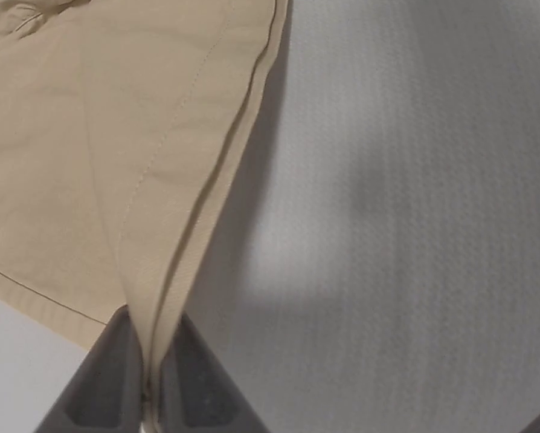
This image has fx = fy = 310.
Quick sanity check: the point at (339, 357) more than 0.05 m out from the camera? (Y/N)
Y
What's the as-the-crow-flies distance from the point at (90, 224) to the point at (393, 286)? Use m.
0.120 m
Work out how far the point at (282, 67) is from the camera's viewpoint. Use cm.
11.5 cm
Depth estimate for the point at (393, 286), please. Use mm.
93 mm
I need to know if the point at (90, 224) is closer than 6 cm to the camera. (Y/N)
N
